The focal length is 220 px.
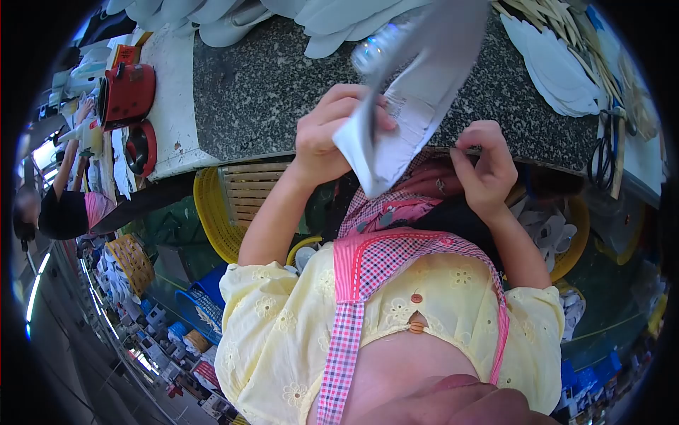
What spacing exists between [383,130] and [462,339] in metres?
0.207

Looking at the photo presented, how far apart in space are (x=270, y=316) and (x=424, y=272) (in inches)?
7.05

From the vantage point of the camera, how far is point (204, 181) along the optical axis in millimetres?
987

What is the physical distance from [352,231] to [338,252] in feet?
0.505

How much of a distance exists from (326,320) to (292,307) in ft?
0.120

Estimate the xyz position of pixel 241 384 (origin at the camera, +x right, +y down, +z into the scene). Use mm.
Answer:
(-99, 149, 151)

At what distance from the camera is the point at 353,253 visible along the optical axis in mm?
247

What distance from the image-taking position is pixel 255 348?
17.1cm

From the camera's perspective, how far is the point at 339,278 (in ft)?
0.735

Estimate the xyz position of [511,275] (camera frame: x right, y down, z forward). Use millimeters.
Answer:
(253, 70, 249)

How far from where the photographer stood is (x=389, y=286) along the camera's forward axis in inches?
9.15

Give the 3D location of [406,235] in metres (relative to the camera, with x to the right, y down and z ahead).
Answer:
(0.081, 0.009, 0.273)

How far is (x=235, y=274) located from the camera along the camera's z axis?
0.824ft

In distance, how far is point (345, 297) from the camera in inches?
8.11

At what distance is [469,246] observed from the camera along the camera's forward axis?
0.199m

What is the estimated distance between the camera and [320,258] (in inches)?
10.78

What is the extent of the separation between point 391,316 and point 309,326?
0.268ft
